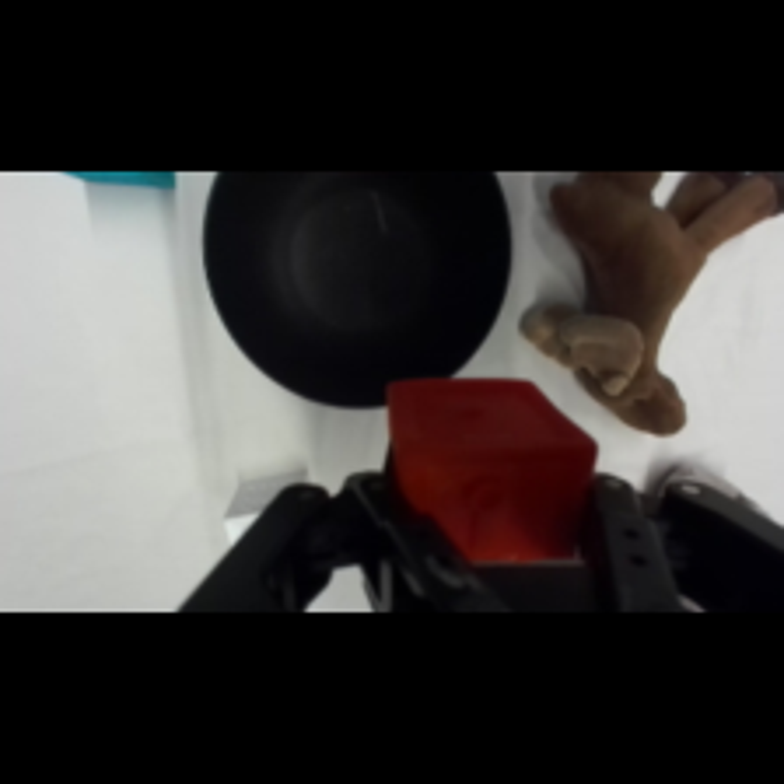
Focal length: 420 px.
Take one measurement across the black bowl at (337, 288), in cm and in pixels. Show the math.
Actual size ≈ 17.6 cm
Edges: (211, 290), (505, 290)
Size in the image = 505 − 211 = 294 px
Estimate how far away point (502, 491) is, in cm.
10.9
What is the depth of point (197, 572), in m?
0.361
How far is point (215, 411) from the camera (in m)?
0.326
